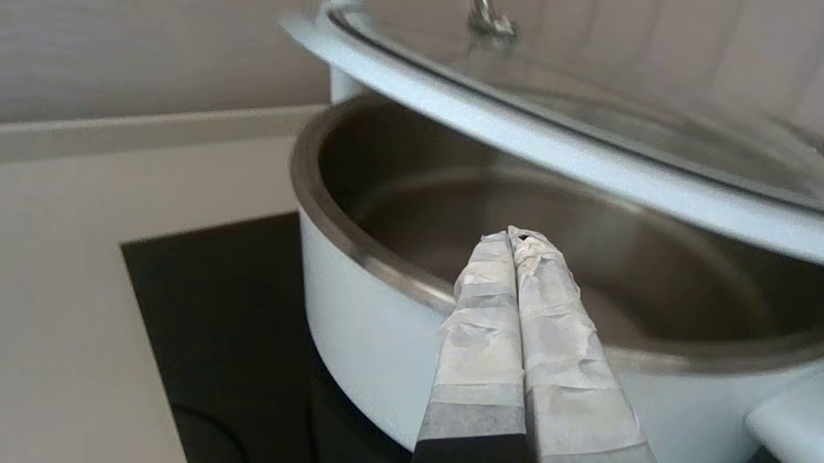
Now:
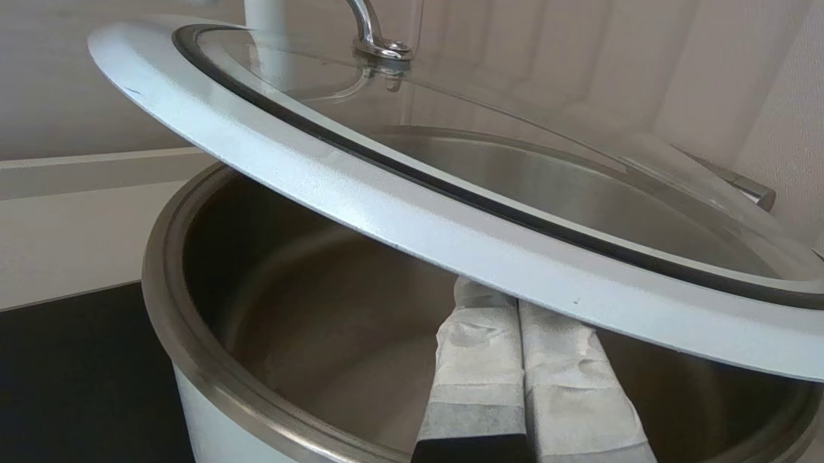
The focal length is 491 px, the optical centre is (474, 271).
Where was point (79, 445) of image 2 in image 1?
[226, 349]
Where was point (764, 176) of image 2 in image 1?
[823, 127]
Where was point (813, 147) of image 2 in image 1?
out of view
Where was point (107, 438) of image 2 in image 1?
[247, 345]
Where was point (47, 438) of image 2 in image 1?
[201, 343]
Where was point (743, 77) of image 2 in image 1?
[804, 34]
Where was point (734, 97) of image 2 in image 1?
[794, 54]
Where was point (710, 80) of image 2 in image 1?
[771, 39]
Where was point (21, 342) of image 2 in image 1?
[164, 271]
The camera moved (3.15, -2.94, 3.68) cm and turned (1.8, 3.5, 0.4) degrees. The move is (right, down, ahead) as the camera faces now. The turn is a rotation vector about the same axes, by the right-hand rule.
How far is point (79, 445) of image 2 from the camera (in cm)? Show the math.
Same point in image 1: (226, 349)
Lens distortion: small
Corrected for the turn = (226, 349) rotated by (-1.8, -3.5, -0.4) degrees = (186, 370)
Shift in x = 186 - 79 = 107 px
Pixels from centre = 186 - 474 = -288 px
Depth = (focal length * move right - pixels from centre * move ahead) / shift = (491 * 3.15 - (-288) * 3.68) / 107 = (1546.65 - (-1059.84)) / 107 = 2606.49 / 107 = 24.4 cm
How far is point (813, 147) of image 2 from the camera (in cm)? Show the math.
Same point in image 1: out of view, so can't triangulate
Depth by eye: about 33.1 cm
